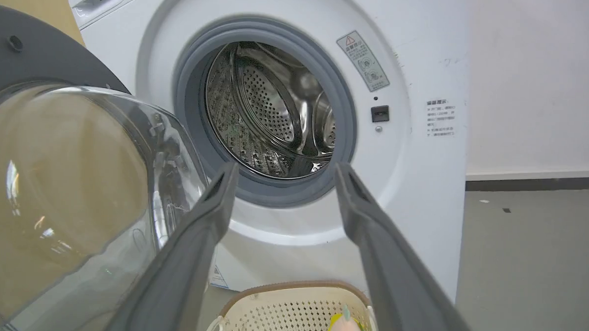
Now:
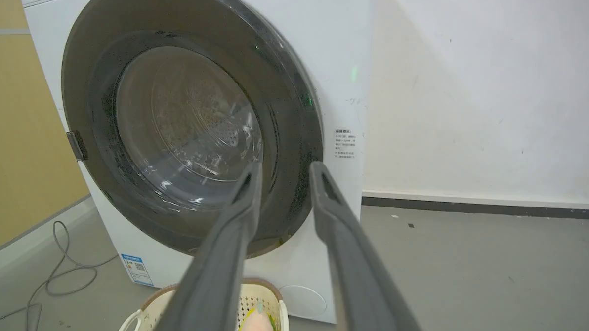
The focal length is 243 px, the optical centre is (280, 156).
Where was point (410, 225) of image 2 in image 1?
[505, 210]
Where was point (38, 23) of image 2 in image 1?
[95, 42]
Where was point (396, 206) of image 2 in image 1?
[483, 189]
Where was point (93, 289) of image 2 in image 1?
hidden
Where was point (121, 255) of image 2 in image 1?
hidden
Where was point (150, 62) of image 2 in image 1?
[203, 62]
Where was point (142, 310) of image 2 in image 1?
[223, 317]
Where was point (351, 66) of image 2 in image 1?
[443, 17]
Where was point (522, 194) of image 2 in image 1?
out of view
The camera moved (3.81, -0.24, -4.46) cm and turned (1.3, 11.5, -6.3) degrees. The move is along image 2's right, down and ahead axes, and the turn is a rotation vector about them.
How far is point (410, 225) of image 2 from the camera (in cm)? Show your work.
In image 1: (505, 210)
Lens distortion: too large to triangulate
Depth by eye: about 87.0 cm
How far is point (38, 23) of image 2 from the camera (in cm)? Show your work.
In image 1: (95, 42)
Lens distortion: too large to triangulate
Depth by eye: about 41.8 cm
